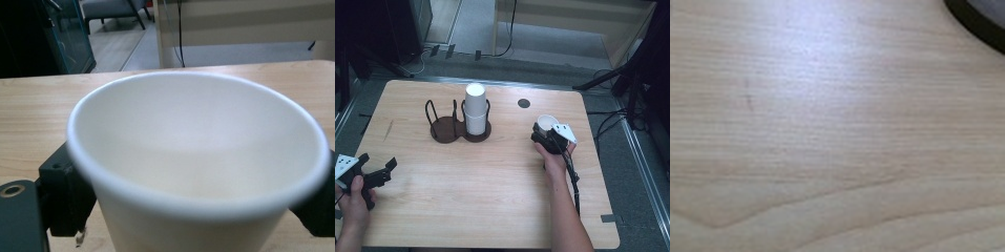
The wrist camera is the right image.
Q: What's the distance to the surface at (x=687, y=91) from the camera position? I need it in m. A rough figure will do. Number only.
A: 0.18
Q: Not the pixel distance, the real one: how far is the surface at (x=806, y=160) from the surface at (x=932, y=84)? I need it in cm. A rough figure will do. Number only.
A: 7
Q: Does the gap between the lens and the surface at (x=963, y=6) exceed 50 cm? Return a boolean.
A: false
